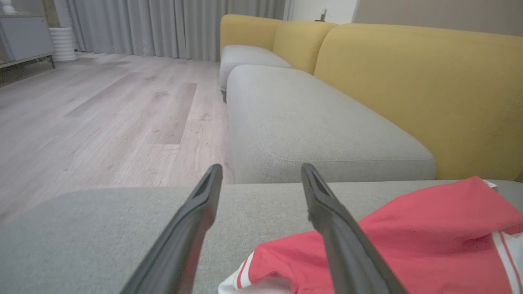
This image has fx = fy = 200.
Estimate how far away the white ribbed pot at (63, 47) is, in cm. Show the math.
Physical size ≈ 34.6 cm
Edges: (61, 28), (65, 61)
Apparent size = √((65 - 61)² + (61 - 28)²) = 33 px
Distance from the camera = focal length × physical size / apparent size = 200 × 34.6 / 33 = 209.7 cm
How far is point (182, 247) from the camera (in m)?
0.061
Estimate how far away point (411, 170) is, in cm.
53.6
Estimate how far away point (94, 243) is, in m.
0.210
